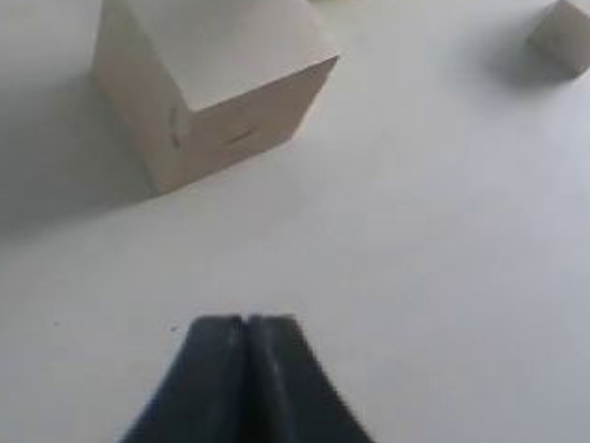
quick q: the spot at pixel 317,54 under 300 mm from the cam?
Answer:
No.
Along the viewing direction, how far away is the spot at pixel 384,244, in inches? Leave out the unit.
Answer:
18.3
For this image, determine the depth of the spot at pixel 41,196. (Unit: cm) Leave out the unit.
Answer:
42.5
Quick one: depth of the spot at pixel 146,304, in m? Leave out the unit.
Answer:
0.418
